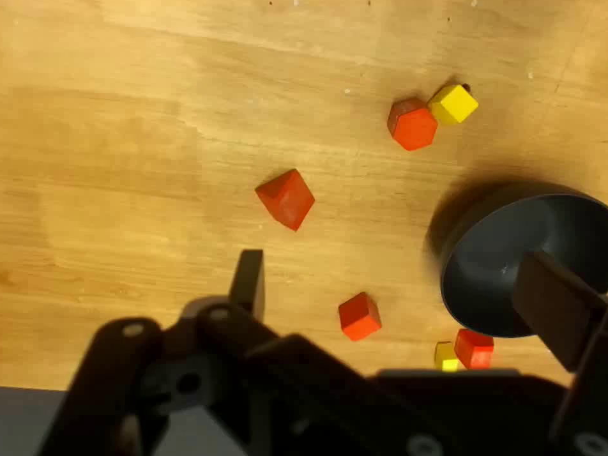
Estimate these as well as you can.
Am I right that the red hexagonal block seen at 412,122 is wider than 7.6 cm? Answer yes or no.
No
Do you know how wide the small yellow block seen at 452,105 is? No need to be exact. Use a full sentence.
To grasp the small yellow block seen at 452,105, the gripper must open about 3 cm.
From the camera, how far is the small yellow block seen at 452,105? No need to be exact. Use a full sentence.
From the viewpoint of this photo, the small yellow block seen at 452,105 is 40 cm away.
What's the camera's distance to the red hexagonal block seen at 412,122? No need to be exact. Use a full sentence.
The red hexagonal block seen at 412,122 has a depth from the camera of 39 cm.
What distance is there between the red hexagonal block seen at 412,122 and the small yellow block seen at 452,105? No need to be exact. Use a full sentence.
A string stretched from the red hexagonal block seen at 412,122 to the small yellow block seen at 452,105 would measure 4 cm.
